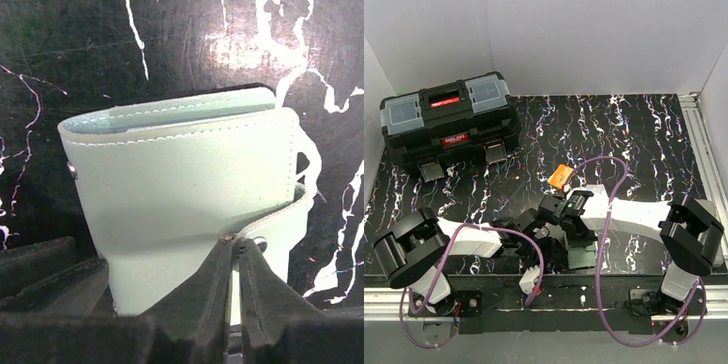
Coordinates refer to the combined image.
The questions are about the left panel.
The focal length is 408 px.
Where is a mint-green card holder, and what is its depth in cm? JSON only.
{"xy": [178, 182], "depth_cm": 14.4}
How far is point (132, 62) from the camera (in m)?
0.133
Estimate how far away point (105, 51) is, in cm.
13.0
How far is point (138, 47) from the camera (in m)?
0.131
